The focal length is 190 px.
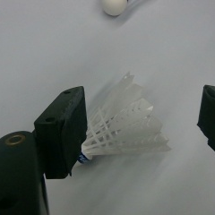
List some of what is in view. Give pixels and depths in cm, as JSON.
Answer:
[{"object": "white feather shuttlecock", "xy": [128, 128], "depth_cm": 12.4}]

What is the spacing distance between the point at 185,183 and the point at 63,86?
13.7 centimetres

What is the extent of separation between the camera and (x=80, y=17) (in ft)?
0.662

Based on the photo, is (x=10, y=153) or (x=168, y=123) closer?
(x=10, y=153)

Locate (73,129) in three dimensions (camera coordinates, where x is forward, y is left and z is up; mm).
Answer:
(89, 15, -10)

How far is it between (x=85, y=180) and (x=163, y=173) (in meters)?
0.065

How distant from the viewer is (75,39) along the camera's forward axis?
194 mm

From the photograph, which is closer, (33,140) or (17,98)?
(33,140)

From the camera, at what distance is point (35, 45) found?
0.190 metres

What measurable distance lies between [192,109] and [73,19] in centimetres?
14.8

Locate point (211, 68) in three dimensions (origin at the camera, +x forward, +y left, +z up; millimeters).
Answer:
(191, -109, 41)

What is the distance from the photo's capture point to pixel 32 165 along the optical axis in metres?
0.064

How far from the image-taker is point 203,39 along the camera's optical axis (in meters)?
0.201

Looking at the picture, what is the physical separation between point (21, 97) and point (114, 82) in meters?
0.081

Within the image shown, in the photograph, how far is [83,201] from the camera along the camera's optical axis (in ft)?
0.504

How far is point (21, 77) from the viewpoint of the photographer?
0.180 meters

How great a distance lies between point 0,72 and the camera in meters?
0.181

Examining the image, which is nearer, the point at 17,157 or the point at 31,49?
the point at 17,157
